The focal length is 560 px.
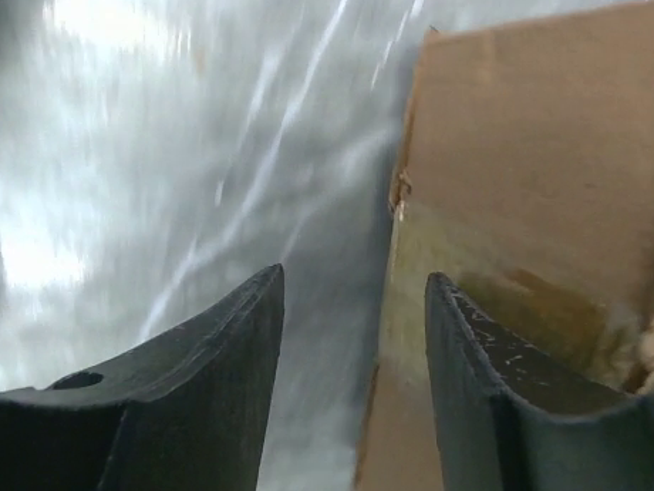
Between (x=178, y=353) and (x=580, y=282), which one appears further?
(x=580, y=282)

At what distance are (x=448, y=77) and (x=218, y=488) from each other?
0.126 metres

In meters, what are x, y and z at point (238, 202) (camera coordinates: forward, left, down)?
(0.191, 0.030, -0.015)

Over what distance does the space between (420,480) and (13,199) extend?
0.495 ft

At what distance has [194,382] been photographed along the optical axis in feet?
0.266

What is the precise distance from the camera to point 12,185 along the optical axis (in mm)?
173

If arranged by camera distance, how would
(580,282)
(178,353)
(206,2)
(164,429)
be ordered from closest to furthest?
(164,429) → (178,353) → (580,282) → (206,2)

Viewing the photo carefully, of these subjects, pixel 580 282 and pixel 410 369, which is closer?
pixel 580 282

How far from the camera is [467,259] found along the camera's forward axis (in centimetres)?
15.4

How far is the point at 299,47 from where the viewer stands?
18.3 centimetres

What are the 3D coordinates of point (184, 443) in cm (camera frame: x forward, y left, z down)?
(7.7, 1.9, 2.6)

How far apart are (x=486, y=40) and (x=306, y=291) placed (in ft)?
0.346

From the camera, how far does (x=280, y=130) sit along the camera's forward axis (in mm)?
188

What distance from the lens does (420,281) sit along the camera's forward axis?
177 mm

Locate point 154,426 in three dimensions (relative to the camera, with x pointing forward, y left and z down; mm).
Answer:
(67, 20, 21)

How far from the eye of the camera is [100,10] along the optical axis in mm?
167

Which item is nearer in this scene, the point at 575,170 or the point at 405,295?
the point at 575,170

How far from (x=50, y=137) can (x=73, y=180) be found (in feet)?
0.046

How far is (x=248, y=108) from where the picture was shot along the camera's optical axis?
0.604 feet

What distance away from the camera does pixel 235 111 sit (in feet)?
0.601

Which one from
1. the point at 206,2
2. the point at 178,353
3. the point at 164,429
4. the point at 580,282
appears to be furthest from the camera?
the point at 206,2

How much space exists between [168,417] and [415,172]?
4.96 inches

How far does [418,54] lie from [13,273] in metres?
0.150
